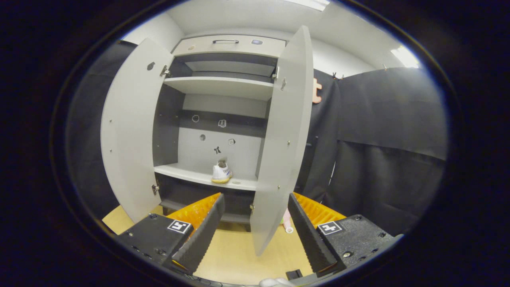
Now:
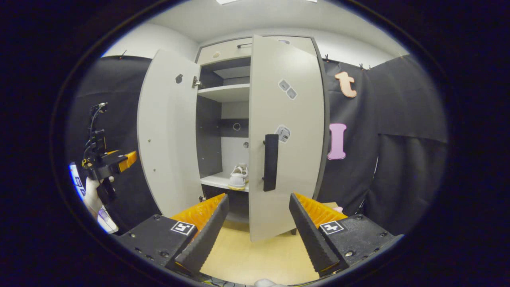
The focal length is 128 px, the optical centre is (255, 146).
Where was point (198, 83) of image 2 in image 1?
[167, 72]
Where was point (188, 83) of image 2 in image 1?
[157, 71]
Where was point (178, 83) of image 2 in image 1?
[148, 70]
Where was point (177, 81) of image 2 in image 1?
[148, 68]
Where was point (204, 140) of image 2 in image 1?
[162, 129]
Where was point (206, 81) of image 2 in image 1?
[175, 71]
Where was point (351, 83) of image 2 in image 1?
[318, 89]
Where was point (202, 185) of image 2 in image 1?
[156, 174]
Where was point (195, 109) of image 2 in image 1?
[157, 97]
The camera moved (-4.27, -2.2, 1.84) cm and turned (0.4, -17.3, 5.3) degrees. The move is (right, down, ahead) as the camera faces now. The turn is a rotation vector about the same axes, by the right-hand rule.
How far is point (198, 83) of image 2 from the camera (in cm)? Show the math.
Same point in image 1: (167, 72)
Lens distortion: too large to triangulate
Depth ~ 43.4 cm
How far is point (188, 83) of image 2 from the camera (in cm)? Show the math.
Same point in image 1: (157, 71)
Lens distortion: too large to triangulate
Depth ~ 38.6 cm
